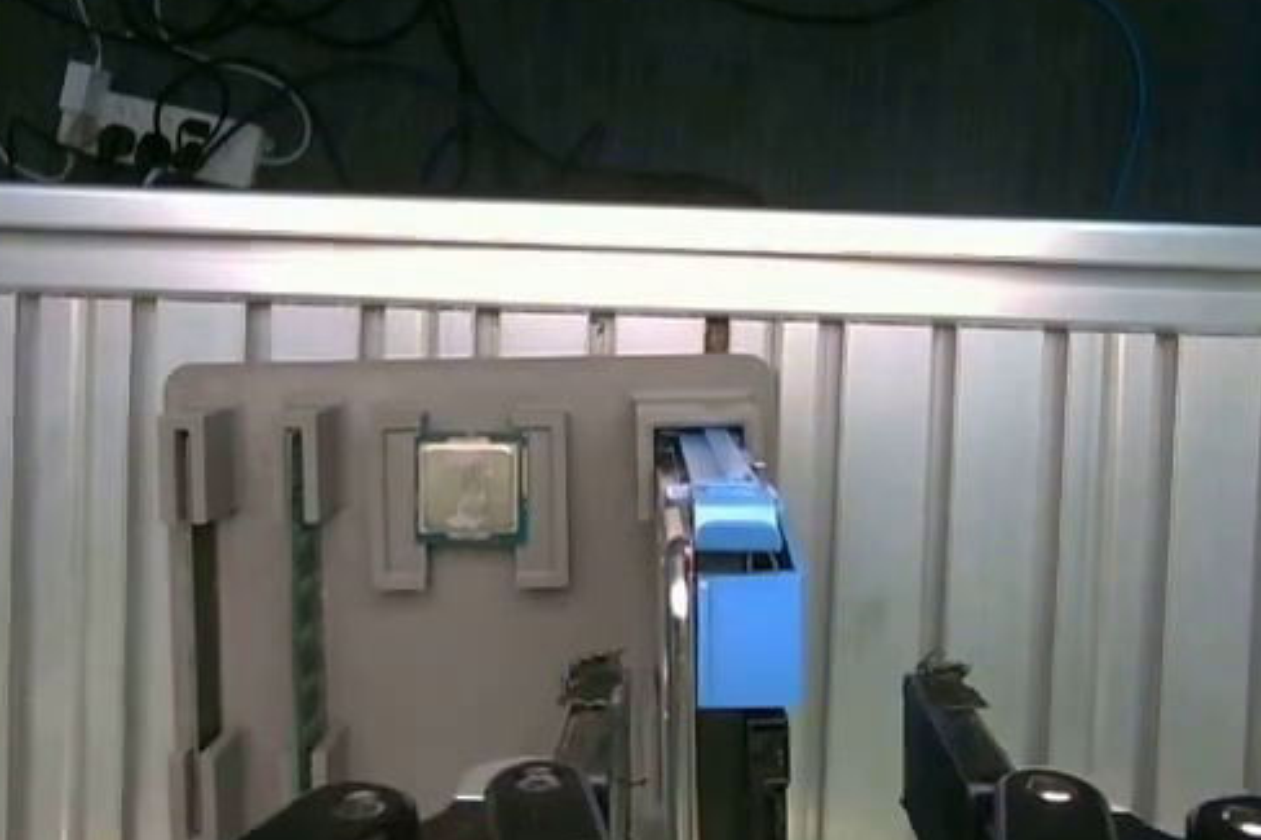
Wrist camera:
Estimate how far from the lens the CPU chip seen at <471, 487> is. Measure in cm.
33.5
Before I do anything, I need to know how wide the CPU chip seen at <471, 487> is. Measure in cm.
3.5
